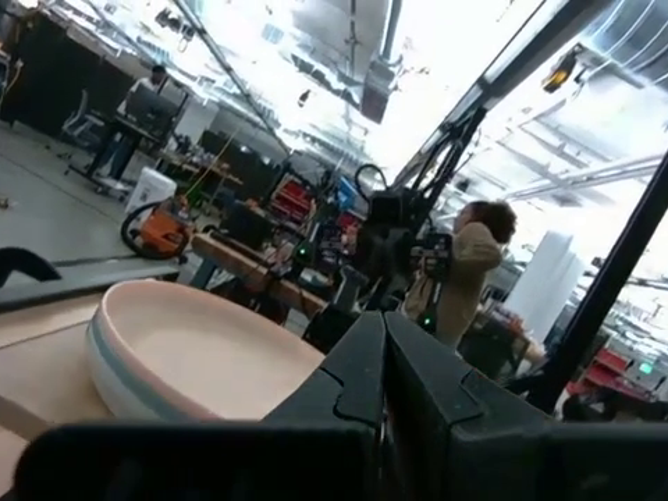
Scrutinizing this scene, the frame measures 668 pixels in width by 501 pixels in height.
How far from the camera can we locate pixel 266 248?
2310 mm

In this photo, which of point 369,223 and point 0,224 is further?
point 0,224

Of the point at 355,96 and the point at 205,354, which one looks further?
the point at 355,96

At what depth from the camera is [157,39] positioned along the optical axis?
5638 millimetres

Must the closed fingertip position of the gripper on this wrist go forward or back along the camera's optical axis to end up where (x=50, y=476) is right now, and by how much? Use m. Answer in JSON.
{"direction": "back", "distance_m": 0.074}

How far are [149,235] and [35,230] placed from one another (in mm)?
1231

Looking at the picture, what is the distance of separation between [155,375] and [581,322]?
2.400 feet

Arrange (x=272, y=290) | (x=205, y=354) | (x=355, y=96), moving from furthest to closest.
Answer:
(x=355, y=96) → (x=272, y=290) → (x=205, y=354)

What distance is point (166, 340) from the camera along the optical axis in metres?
0.304

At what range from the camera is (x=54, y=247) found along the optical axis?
352.3 centimetres

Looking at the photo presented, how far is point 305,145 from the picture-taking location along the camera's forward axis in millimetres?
5712

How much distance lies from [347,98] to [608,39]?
11.476ft

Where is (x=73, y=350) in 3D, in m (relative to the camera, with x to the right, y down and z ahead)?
(-0.147, 0.056, 0.256)

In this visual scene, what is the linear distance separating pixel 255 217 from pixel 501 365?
2.391 metres

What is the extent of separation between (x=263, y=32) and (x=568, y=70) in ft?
12.312

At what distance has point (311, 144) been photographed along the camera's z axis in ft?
18.758

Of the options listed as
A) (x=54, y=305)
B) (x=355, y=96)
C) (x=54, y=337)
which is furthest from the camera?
(x=355, y=96)

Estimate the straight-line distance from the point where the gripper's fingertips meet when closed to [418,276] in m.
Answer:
0.536

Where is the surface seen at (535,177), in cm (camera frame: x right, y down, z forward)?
(242.2, -87.8, 534.6)

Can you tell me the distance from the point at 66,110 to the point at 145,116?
3.339 ft

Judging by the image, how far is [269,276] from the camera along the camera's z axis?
190.9cm

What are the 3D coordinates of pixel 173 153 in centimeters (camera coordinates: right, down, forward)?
(-199.2, -119.9, 564.8)

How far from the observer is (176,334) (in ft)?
1.059

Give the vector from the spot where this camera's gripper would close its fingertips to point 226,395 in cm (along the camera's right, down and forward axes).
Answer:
(-8.0, 7.1, 17.3)

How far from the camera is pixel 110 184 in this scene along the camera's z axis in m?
5.747

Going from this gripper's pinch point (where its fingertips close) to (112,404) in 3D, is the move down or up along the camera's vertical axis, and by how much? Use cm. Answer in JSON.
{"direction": "down", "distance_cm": 5.3}

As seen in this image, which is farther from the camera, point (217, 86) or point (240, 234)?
point (217, 86)
